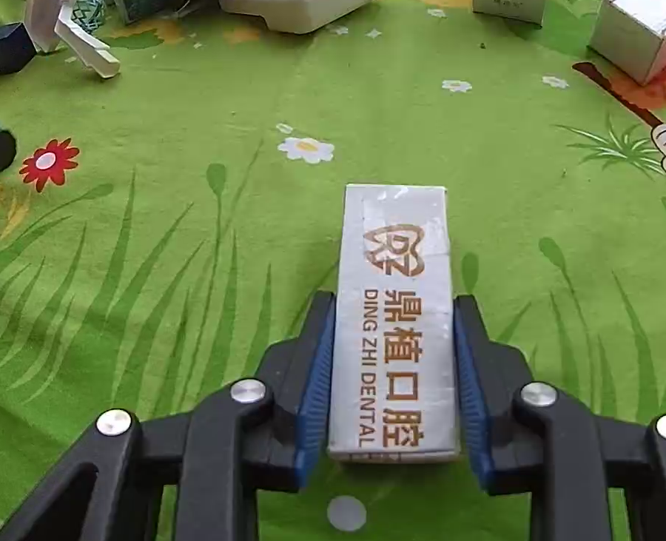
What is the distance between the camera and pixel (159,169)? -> 17.3 centimeters.
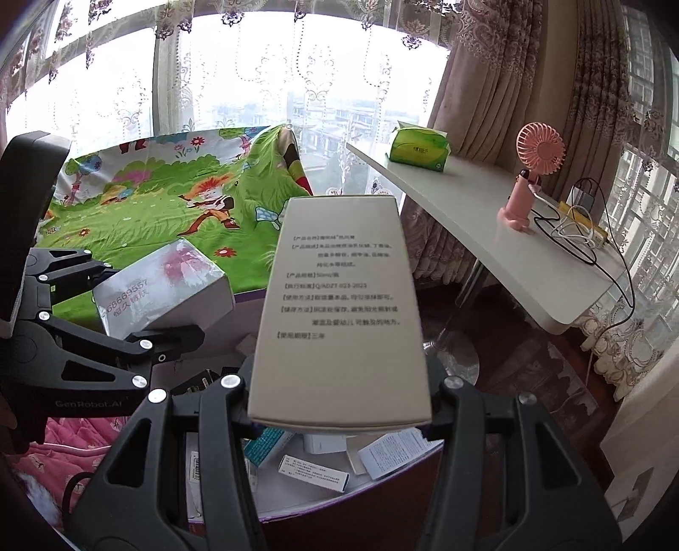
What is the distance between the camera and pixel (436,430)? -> 6.4 centimeters.
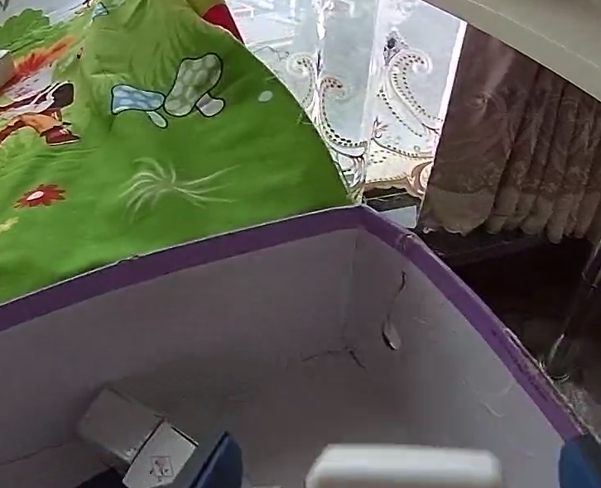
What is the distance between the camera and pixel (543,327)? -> 101.7 centimeters.
